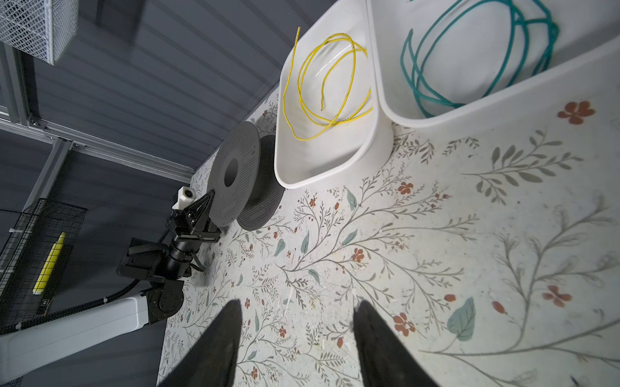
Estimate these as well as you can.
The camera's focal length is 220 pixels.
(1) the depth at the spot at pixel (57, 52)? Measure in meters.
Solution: 0.357 meters
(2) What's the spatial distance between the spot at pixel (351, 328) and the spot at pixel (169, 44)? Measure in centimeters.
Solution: 59.5 centimeters
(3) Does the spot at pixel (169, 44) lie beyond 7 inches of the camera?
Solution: Yes
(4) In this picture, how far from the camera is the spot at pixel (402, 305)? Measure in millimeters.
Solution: 211 millimeters
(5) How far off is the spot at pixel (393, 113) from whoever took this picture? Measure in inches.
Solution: 7.7 inches
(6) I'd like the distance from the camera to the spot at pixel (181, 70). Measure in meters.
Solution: 0.522 meters
